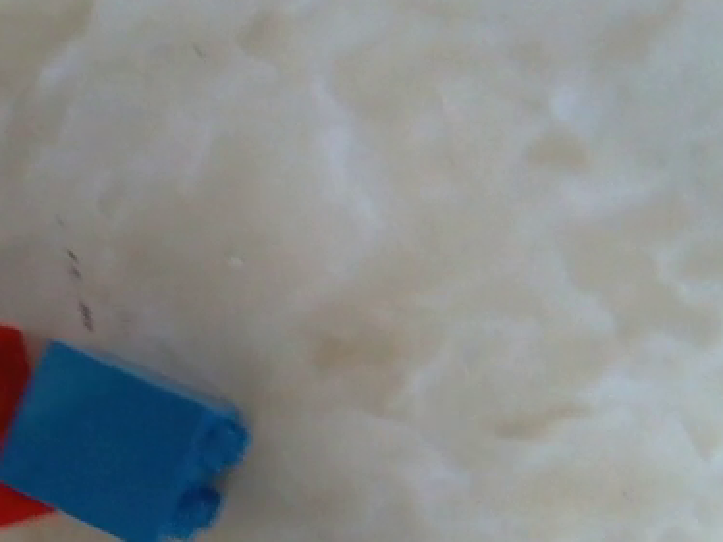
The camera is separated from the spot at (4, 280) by 188mm.
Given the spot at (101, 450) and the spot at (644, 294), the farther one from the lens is the spot at (644, 294).
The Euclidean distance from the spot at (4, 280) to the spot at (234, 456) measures 79mm.
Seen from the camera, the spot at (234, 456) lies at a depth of 161mm.
